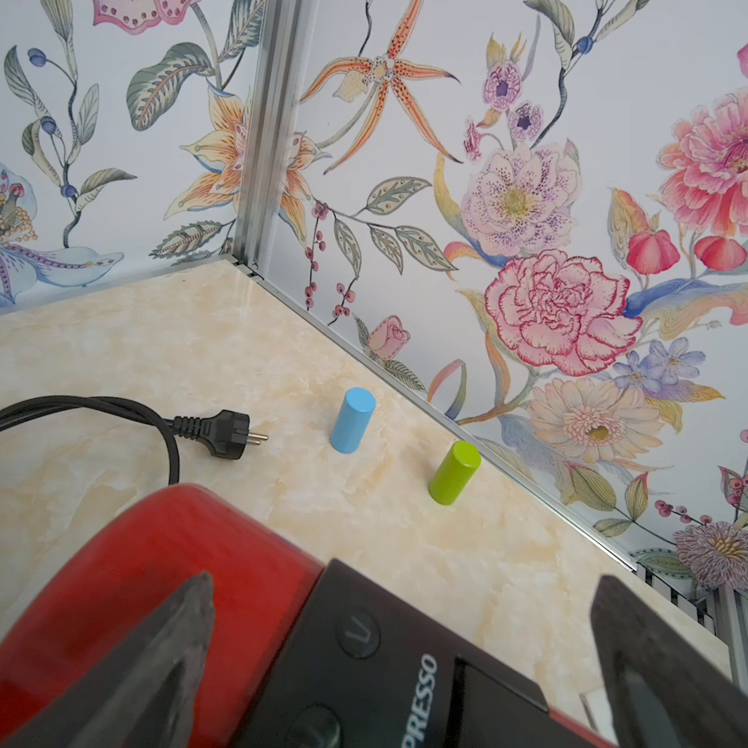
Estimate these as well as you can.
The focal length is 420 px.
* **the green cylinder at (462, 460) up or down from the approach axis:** down
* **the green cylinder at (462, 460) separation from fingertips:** 29 cm
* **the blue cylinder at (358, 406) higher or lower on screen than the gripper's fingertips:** higher
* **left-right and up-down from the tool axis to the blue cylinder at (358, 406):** left 4 cm, down 11 cm
